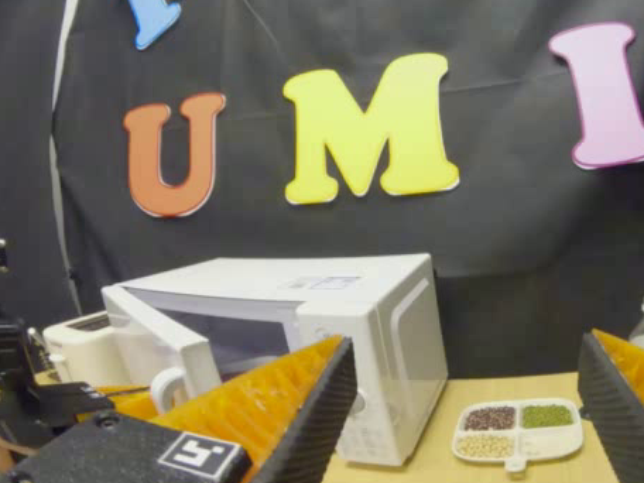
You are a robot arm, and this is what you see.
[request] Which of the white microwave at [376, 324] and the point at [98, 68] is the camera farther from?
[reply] The point at [98, 68]
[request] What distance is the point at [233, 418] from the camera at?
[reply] Approx. 4.4 in
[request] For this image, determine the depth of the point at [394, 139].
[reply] Approx. 32.3 in
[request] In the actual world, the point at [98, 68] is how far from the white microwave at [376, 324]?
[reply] Approx. 43.4 in
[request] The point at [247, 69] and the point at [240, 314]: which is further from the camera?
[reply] The point at [247, 69]
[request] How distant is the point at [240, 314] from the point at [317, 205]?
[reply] Approx. 15.9 in
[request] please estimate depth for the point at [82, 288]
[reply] Approx. 45.2 in
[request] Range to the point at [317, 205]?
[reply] Approx. 35.4 in
